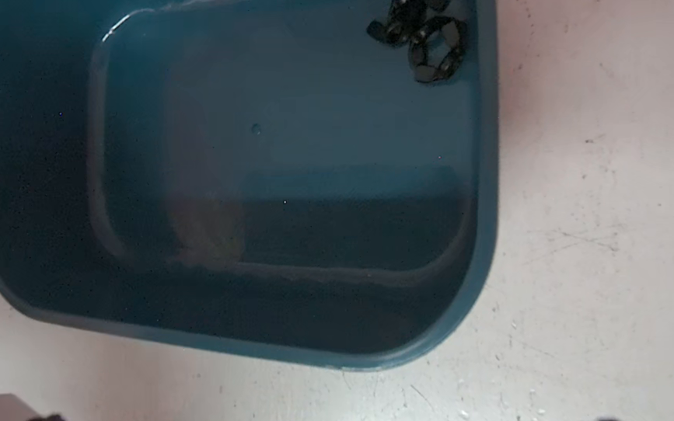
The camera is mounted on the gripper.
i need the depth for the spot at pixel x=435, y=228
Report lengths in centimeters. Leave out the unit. 23.0
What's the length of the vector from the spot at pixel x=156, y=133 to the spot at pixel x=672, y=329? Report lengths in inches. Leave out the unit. 10.1
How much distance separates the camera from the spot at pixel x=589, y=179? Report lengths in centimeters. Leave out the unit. 20.6
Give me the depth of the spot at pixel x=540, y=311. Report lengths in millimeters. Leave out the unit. 218
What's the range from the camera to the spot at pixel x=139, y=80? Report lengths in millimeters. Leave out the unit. 294
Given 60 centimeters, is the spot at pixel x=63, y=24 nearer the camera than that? Yes.
